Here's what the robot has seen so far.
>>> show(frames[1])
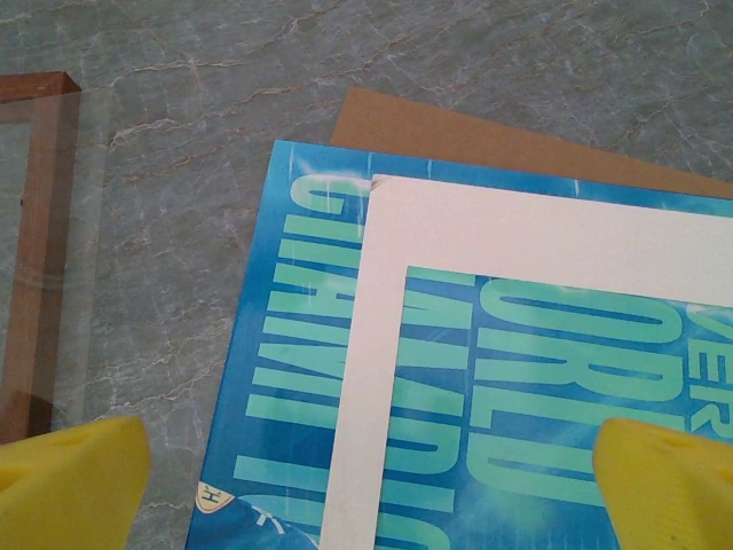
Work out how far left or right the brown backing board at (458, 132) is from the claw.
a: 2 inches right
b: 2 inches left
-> a: 2 inches right
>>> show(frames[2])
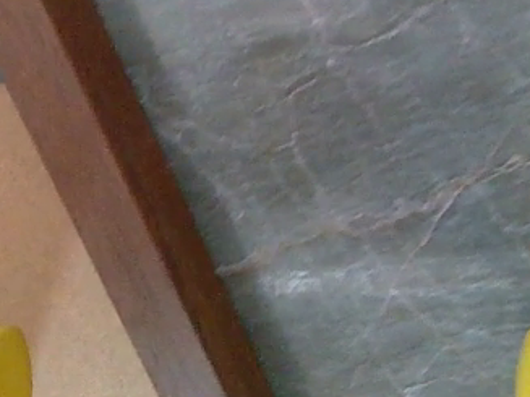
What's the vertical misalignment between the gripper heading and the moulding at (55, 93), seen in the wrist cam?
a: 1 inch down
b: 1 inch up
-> b: 1 inch up
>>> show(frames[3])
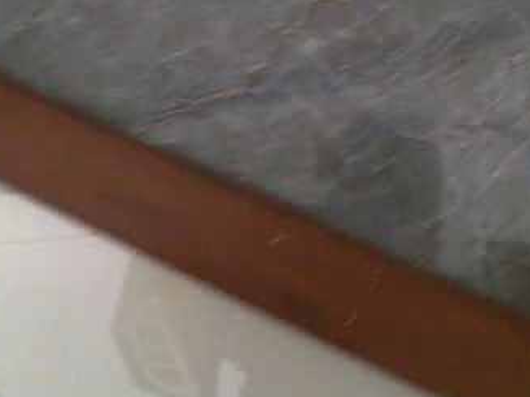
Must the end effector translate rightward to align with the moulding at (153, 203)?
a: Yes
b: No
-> b: No
